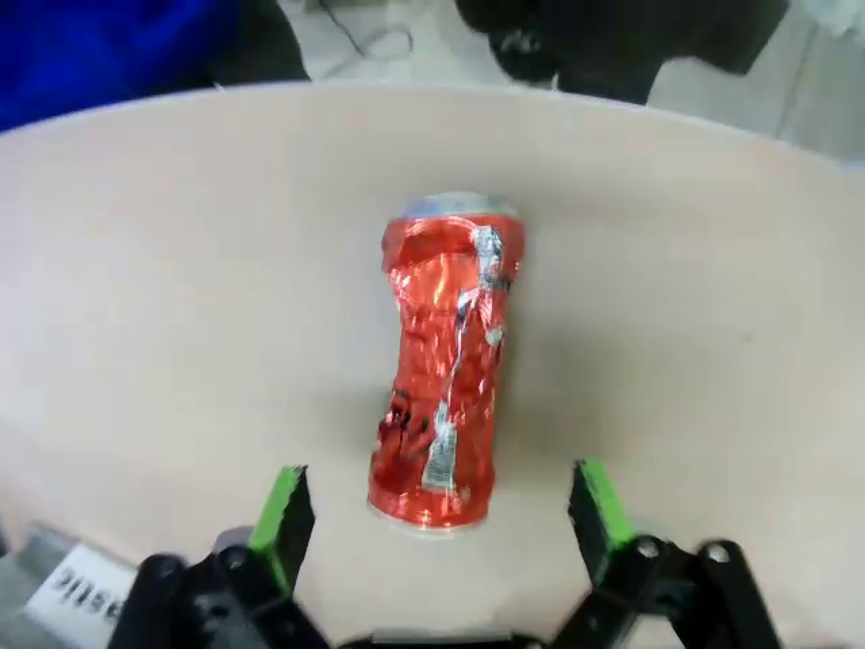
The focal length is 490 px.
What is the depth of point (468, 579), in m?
0.228
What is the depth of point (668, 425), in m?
0.205
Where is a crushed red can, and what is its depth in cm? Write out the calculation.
Pixel: (445, 375)
Endpoints: (420, 528), (458, 203)
Size in pixels = sqrt((458 - 420)**2 + (528 - 203)**2) = 327 px
Actual size ~ 12.1 cm
Distance from the camera = focal length * actual size / size in pixels = 490 * 12.1 / 327 = 18.1 cm
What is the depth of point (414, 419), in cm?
18.5
